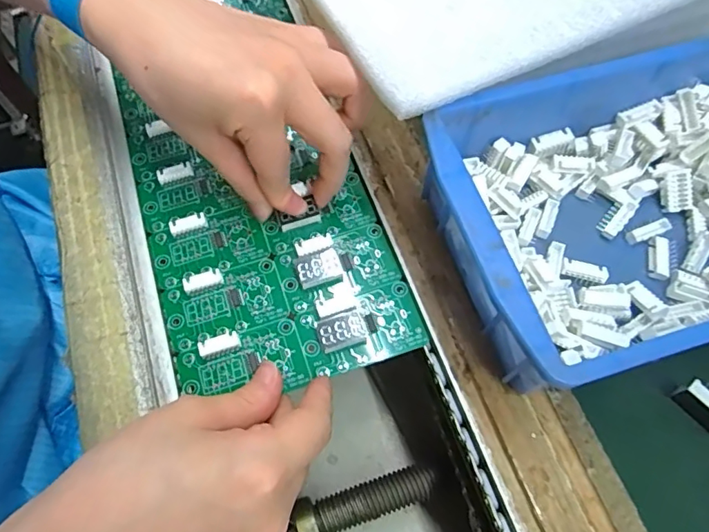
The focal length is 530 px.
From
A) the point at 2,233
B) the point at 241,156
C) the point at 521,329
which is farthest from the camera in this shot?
the point at 2,233

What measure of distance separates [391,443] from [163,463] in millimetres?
194

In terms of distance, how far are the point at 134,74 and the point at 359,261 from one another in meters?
0.145

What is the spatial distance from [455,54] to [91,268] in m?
0.212

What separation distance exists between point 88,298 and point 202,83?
12.7 centimetres

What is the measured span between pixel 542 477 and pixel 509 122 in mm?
164

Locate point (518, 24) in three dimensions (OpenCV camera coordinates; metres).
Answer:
(0.074, -0.110, 0.246)

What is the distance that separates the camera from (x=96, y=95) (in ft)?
1.090

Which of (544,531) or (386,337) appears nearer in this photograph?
(544,531)

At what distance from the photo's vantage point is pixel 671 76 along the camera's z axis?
277mm

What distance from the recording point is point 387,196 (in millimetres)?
299

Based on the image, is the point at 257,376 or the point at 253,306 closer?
the point at 257,376

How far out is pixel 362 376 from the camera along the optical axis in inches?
14.64

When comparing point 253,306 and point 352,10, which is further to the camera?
point 253,306

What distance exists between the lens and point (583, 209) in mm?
288

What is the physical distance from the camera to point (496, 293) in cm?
20.7

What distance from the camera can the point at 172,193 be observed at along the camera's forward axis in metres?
0.308

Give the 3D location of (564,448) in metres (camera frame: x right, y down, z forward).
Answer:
(0.092, 0.080, 0.241)

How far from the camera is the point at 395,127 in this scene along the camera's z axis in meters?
0.316

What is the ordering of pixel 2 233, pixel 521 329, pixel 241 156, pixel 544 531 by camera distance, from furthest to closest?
pixel 2 233 → pixel 241 156 → pixel 544 531 → pixel 521 329

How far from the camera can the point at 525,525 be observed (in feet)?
0.764

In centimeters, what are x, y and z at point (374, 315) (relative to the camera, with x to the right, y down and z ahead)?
(1.0, 2.6, 27.6)

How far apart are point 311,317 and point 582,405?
5.28 inches
